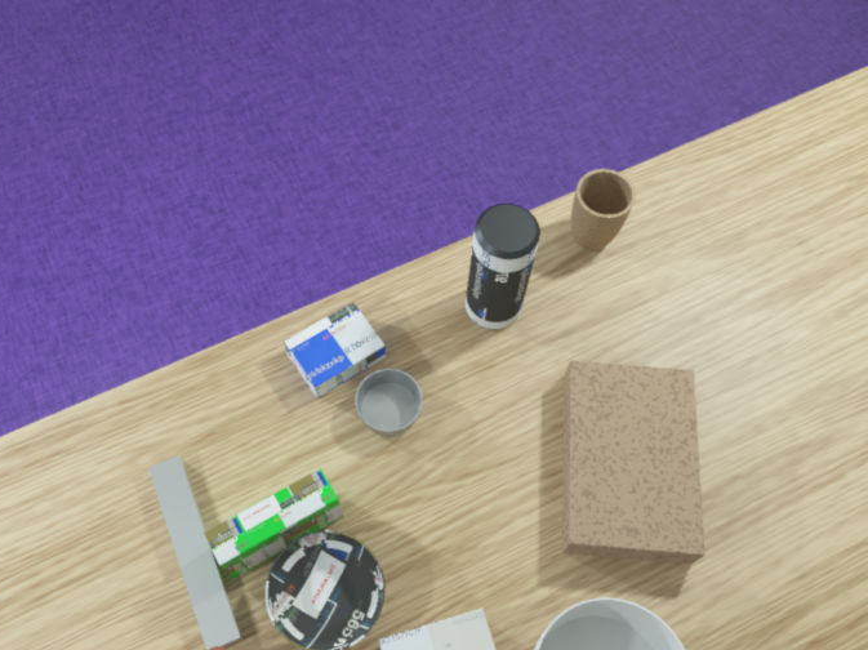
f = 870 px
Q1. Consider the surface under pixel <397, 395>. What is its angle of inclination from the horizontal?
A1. 0 degrees

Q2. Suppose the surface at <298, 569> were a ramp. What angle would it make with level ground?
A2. 42 degrees

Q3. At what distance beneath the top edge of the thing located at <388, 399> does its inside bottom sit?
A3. 2 cm

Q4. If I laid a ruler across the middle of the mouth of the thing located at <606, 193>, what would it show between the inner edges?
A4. 5 cm

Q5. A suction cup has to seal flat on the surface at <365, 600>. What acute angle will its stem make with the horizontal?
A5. 48 degrees

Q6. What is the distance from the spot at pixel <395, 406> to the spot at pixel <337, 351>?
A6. 7 cm

